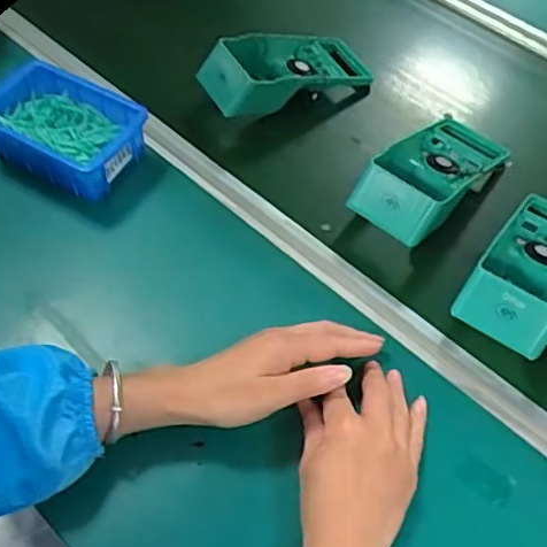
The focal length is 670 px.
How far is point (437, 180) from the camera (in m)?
0.623
